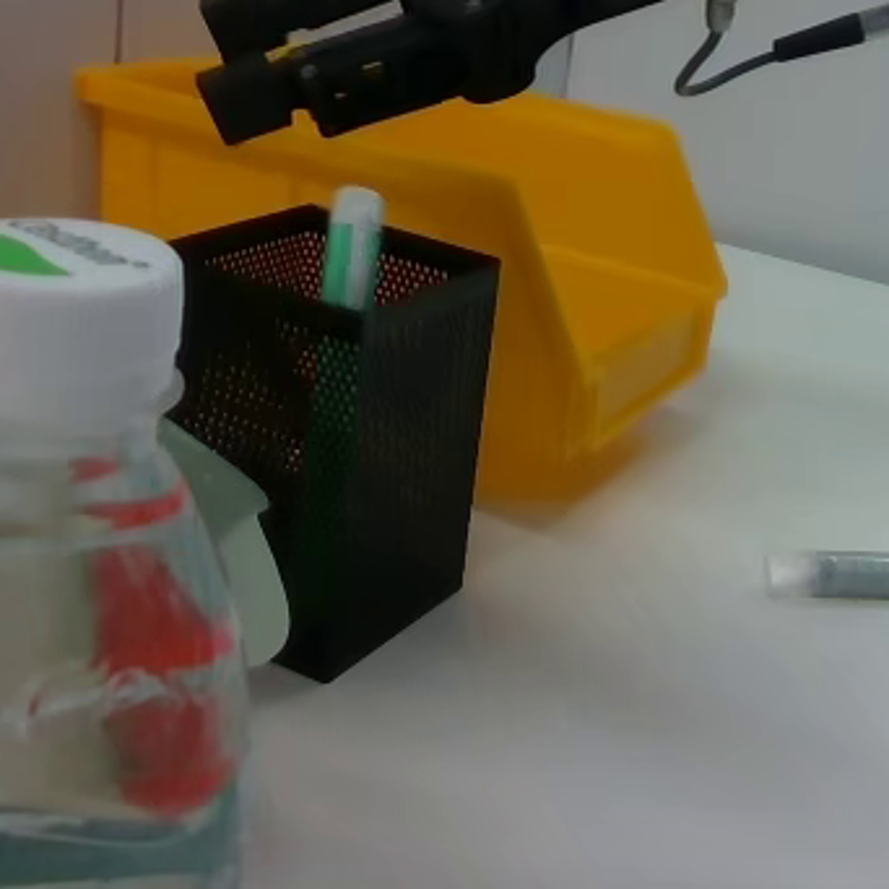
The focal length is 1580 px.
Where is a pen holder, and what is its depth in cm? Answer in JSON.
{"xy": [352, 409], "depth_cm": 41.0}
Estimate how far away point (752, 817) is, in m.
0.405
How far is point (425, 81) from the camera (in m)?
0.402
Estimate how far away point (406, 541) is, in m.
0.454
